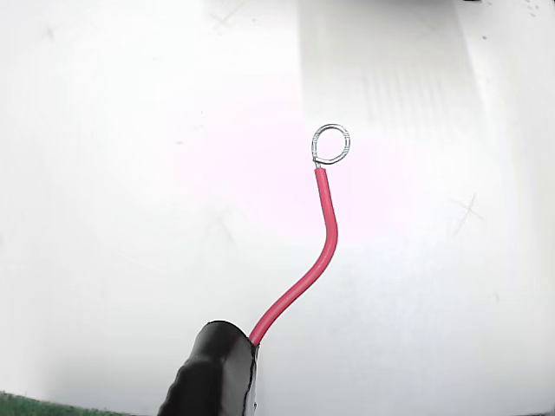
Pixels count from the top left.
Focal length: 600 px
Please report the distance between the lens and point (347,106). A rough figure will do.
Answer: 28 cm.
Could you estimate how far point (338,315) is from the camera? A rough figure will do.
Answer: 24 cm.
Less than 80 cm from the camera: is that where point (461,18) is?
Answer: Yes.
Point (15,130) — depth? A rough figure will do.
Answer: 28 cm.
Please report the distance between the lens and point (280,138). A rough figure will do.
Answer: 27 cm.
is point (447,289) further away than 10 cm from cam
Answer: Yes.
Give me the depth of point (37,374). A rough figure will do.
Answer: 22 cm.
